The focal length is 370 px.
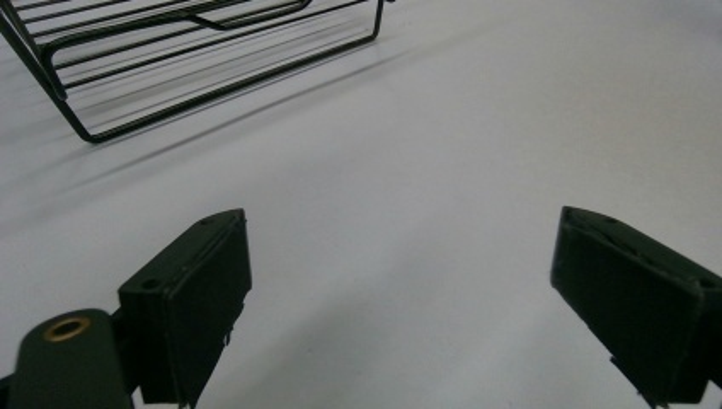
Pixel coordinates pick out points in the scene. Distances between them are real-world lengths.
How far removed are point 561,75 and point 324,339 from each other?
0.247m

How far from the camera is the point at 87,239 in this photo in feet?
0.513

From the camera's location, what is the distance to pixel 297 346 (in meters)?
0.135

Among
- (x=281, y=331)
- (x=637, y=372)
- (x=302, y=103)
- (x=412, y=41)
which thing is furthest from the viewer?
(x=412, y=41)

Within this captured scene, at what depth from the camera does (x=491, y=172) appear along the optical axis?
0.197m

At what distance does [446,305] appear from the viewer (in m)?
0.149

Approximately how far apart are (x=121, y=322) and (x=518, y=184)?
0.597 ft

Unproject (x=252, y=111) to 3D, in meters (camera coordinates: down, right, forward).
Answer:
(-0.055, -0.064, 0.216)

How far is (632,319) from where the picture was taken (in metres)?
0.071

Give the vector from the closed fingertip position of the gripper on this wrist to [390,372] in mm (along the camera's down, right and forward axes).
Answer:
(52, 1, 18)

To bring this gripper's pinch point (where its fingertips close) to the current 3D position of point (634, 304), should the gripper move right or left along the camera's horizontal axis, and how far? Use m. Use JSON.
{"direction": "right", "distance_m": 0.042}

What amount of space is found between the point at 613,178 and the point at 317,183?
161mm

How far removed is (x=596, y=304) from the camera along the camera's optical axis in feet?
0.260

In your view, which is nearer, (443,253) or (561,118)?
(443,253)

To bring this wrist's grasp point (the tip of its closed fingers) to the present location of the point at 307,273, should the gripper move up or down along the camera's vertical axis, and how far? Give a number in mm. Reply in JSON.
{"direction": "down", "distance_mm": 21}

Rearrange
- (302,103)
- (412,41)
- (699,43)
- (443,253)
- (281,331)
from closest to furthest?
(281,331), (443,253), (302,103), (412,41), (699,43)

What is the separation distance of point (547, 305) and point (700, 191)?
128 mm

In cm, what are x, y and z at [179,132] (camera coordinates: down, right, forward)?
(-4.0, -9.9, 20.1)

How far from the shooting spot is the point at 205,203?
173 mm

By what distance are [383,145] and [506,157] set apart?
0.069 m

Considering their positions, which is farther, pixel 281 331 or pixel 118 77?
pixel 118 77

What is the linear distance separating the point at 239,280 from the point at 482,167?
0.151 m

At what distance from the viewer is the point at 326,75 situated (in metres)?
0.243

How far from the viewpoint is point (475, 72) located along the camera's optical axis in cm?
25.8

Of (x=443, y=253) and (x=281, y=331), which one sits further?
(x=443, y=253)

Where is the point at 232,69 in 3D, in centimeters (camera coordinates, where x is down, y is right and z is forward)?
(-8.9, -8.4, 24.1)

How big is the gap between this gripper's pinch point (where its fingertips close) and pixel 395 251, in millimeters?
52
